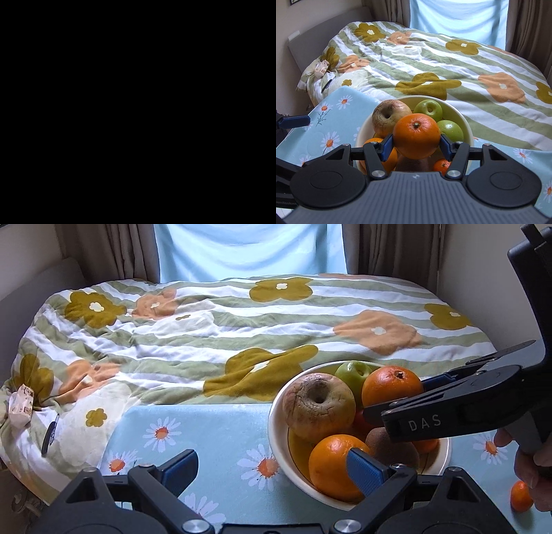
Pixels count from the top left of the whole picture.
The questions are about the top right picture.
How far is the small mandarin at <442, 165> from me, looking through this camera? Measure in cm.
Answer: The small mandarin at <442, 165> has a depth from the camera of 16.7 centimeters.
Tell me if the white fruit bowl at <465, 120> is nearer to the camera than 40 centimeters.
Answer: yes
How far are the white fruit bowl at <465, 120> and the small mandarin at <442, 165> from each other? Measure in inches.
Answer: In the real scene, the white fruit bowl at <465, 120> and the small mandarin at <442, 165> are separated by 3.5 inches, point to point.
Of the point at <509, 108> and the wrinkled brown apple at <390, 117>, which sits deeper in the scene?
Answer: Of the two, the point at <509, 108> and the wrinkled brown apple at <390, 117>, the farther is the point at <509, 108>.
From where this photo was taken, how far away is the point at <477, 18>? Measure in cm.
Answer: The camera is separated from the point at <477, 18> by 96.4 centimeters.
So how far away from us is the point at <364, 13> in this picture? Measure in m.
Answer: Measured from the camera, the point at <364, 13> is 1.187 meters away.
